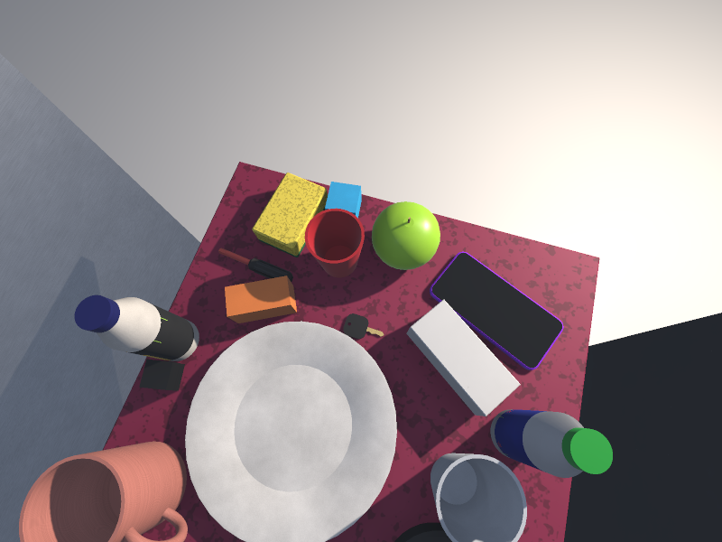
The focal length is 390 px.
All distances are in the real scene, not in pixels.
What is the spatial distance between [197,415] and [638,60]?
1883 mm

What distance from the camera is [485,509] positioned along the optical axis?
37.2 cm

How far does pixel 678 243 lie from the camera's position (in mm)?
1238

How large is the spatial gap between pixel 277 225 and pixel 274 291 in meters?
0.086

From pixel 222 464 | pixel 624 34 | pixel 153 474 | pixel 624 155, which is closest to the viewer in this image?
pixel 153 474

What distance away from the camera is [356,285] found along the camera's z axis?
0.487m

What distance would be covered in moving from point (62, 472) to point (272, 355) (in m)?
0.210

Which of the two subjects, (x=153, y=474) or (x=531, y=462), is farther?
(x=153, y=474)

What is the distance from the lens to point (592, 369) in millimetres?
842

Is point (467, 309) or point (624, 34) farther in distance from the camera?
point (624, 34)

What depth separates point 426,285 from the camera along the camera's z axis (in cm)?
48.6

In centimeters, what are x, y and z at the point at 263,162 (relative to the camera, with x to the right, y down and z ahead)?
(-34.1, -38.2, 136.3)

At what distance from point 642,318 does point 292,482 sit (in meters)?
1.187

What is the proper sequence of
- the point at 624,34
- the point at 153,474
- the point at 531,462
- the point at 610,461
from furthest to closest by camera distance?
the point at 624,34 > the point at 153,474 > the point at 531,462 > the point at 610,461

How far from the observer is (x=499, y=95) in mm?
1437

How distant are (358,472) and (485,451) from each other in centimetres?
14.1

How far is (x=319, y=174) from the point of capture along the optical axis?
52.85 inches

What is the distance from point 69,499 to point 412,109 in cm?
140.9

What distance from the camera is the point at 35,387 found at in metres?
0.694

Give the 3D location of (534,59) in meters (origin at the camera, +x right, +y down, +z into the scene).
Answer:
(0.666, -0.812, 1.488)

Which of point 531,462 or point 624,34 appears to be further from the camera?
point 624,34

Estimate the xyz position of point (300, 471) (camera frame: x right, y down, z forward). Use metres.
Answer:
(-0.065, 0.215, 0.418)

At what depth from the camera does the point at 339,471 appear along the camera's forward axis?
416 millimetres
